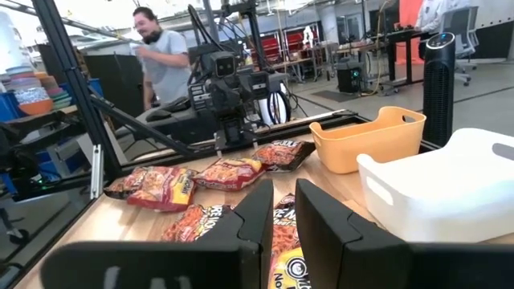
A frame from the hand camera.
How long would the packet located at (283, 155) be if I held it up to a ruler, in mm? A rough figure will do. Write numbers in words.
One hundred twenty-six millimetres
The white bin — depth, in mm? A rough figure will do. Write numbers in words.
Two hundred seventy-three millimetres
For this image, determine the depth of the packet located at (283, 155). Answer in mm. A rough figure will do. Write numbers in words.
Five hundred fifty-nine millimetres
